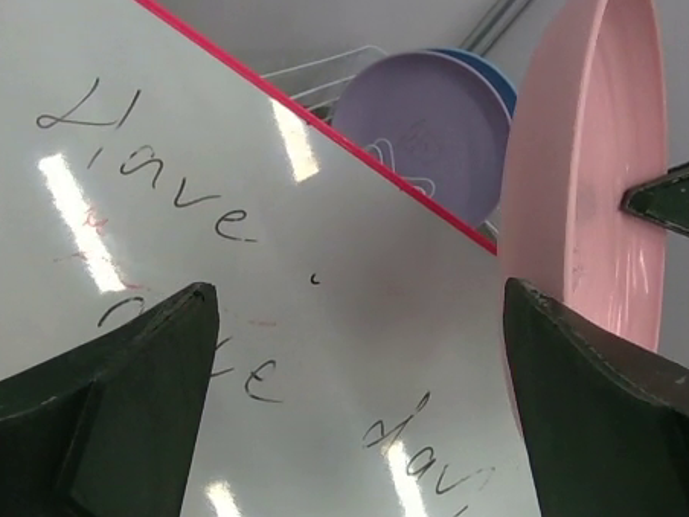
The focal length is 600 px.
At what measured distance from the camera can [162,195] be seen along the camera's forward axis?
297 mm

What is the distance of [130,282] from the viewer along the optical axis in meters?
0.29

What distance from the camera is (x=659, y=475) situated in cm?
7.1

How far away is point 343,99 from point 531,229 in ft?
1.58

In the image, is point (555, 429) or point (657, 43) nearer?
point (555, 429)

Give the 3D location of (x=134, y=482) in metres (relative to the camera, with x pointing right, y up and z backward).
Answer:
(-0.034, -0.036, -0.099)

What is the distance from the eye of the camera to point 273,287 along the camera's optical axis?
0.31 m

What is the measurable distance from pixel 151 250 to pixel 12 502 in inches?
9.31

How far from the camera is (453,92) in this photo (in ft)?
1.88

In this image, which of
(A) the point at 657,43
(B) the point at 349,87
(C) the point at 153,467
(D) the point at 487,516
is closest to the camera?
(C) the point at 153,467

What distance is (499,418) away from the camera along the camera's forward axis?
355 millimetres

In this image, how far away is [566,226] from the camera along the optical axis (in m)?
0.15

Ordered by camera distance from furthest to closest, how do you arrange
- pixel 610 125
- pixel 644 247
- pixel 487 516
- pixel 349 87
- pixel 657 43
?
pixel 349 87 → pixel 487 516 → pixel 644 247 → pixel 610 125 → pixel 657 43

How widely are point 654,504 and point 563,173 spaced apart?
9.6 centimetres

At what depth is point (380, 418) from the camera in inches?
12.94

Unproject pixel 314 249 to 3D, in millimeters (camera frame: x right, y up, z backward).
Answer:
(-16, 5, -324)

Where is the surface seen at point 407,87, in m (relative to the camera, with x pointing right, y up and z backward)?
(0.064, 0.172, -0.589)

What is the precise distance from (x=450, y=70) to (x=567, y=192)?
0.45m

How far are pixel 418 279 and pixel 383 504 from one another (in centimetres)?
12.2

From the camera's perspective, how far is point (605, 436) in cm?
8.6

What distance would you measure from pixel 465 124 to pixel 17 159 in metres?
0.42

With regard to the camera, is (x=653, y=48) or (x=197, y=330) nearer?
(x=197, y=330)

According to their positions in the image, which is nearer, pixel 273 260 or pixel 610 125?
pixel 610 125
